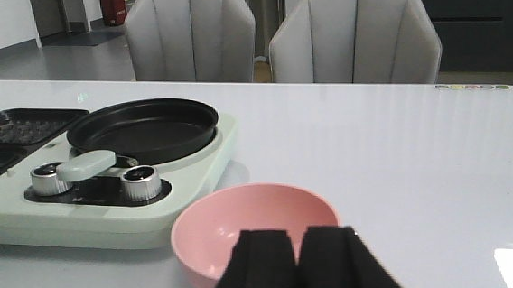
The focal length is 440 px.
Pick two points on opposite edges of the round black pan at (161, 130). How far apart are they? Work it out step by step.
True span ≈ 16.3 cm
Opposite edges: (69, 131), (215, 131)
Apparent span = 215 − 69 = 146 px
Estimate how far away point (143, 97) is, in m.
0.85
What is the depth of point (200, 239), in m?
0.37
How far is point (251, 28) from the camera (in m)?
1.67
